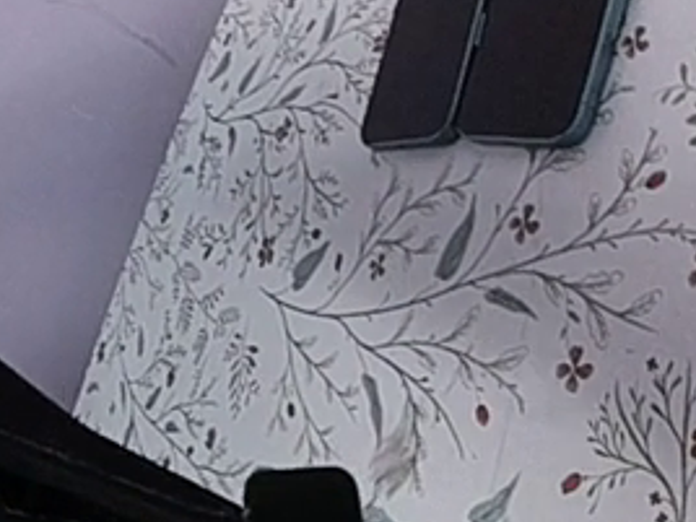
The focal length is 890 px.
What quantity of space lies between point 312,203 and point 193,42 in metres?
0.341

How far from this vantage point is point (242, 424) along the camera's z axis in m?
0.436

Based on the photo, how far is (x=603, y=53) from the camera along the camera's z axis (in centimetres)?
29.4

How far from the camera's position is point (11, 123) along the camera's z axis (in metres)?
0.672

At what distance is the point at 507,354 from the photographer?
29.7 centimetres

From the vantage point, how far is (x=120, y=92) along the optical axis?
2.328ft

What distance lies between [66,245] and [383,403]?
450 millimetres

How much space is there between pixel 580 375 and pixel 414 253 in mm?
111

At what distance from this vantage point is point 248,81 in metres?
0.574

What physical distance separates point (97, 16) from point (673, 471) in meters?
0.601

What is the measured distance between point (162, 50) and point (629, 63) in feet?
1.661

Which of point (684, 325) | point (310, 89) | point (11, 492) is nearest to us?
point (11, 492)

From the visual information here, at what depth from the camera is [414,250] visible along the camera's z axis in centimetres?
36.2

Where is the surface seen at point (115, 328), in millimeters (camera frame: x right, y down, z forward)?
(-175, 49, 650)

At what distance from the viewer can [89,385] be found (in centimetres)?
66.4

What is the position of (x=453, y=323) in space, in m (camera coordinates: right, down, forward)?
(0.039, 0.023, 0.326)

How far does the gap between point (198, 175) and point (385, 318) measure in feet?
0.898

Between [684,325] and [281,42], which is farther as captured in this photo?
[281,42]

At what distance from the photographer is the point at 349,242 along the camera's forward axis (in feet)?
1.330

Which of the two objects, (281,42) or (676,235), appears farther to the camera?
(281,42)

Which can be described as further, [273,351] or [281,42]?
[281,42]

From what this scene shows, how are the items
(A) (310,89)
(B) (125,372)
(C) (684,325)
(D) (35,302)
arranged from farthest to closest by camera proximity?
(D) (35,302) > (B) (125,372) > (A) (310,89) > (C) (684,325)

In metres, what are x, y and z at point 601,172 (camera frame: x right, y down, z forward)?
(0.084, -0.030, 0.286)
